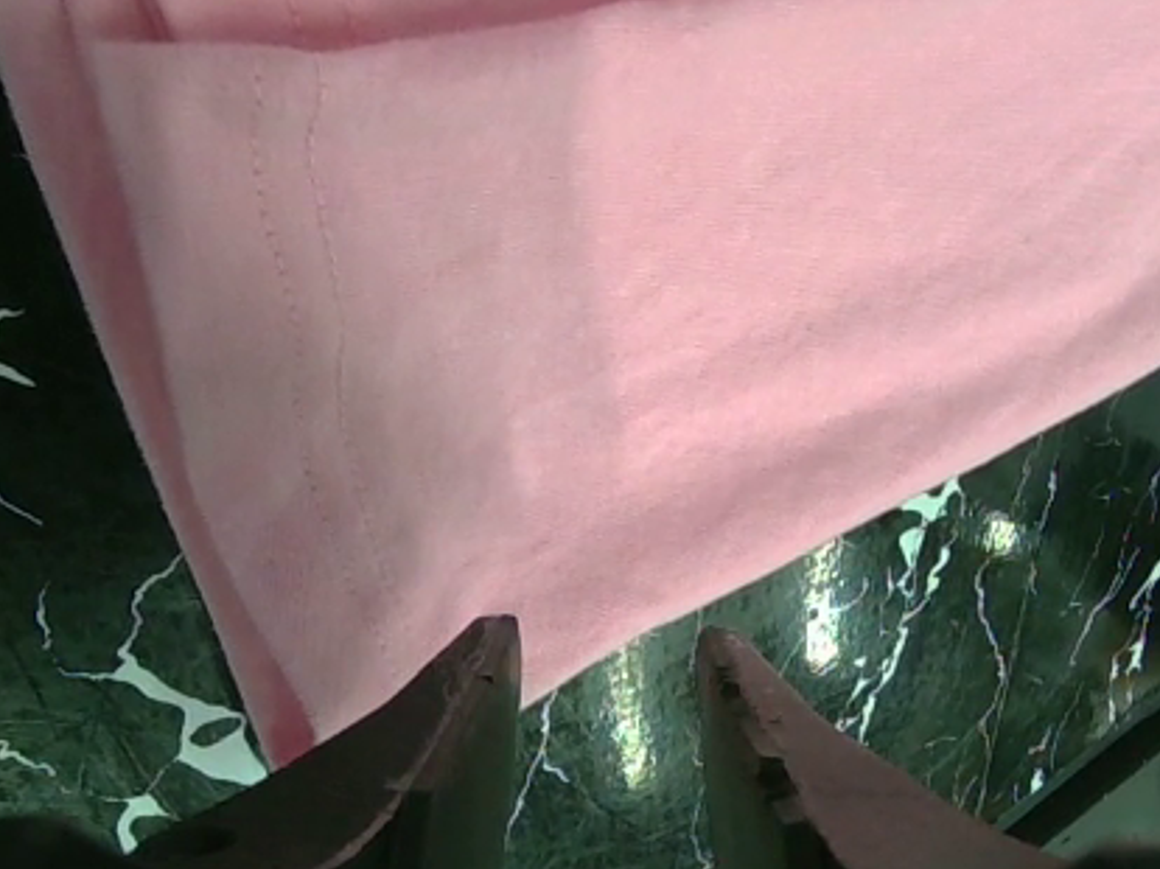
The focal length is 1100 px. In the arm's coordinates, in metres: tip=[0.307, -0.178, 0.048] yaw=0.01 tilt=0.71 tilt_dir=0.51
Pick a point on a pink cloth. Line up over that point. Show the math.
Pink cloth: at (570, 211)
Going straight down, the gripper lands at: (488, 547)
Gap right in the image ≈ 0.014 m
Gap up in the image ≈ 0.051 m
Image right, in the arm's axes = (cos(yaw), sin(yaw)) = (cos(0.01), sin(0.01)) = (1.000, 0.010)
Image up, in the arm's axes = (-sin(yaw), cos(yaw)) = (-0.010, 1.000)
Move = gap right · image right + gap up · image up = 0.014 · (1.000, 0.010) + 0.051 · (-0.010, 1.000) = (0.013, 0.051) m
New position = tip + move = (0.307, -0.178) + (0.013, 0.051) = (0.320, -0.127) m
Distance to move = √(0.013² + 0.051²) = 0.053 m
Lined up before the move (within 0.02 m)? 0.053 ≥ 0.02, so no
